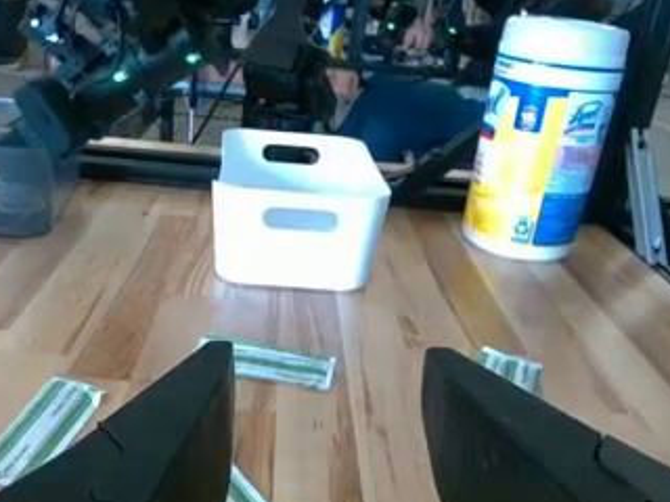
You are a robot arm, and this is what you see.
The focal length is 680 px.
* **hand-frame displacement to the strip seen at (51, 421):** Left: 0.136 meters, down: 0.151 meters and forward: 0.220 meters
